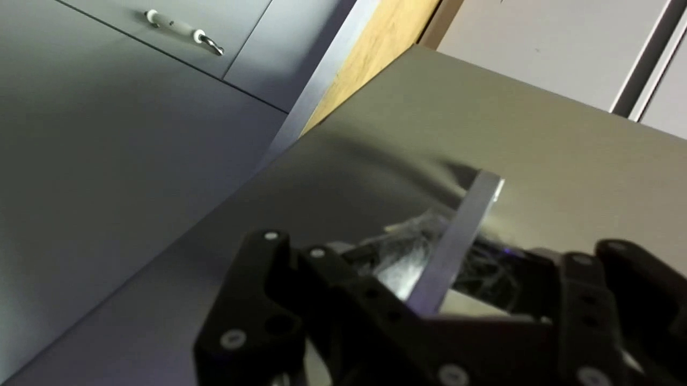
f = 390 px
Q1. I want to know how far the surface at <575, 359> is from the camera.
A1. 0.07 meters

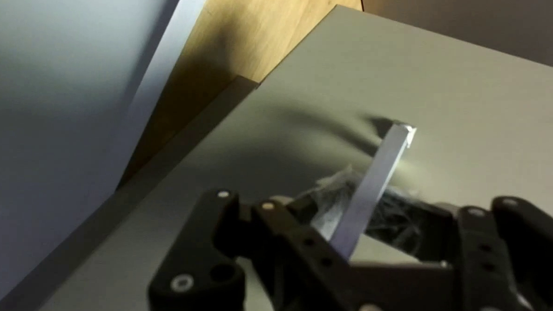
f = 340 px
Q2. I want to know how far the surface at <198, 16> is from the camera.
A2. 0.32 meters

